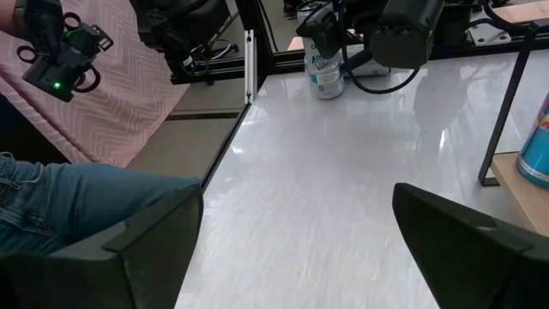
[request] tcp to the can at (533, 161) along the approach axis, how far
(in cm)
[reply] Around 13.3 centimetres to go.
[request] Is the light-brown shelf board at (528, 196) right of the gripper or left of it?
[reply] Right, as far as I can tell.
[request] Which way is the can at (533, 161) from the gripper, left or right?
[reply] It's right for the can at (533, 161).
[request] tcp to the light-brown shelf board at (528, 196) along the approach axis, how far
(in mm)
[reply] Still 125 millimetres.
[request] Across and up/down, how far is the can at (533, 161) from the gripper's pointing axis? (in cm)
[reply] Move the gripper 22.1 centimetres right and 3.7 centimetres down.
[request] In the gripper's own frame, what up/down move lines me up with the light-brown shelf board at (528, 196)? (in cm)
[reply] You'd move 6.7 centimetres down.
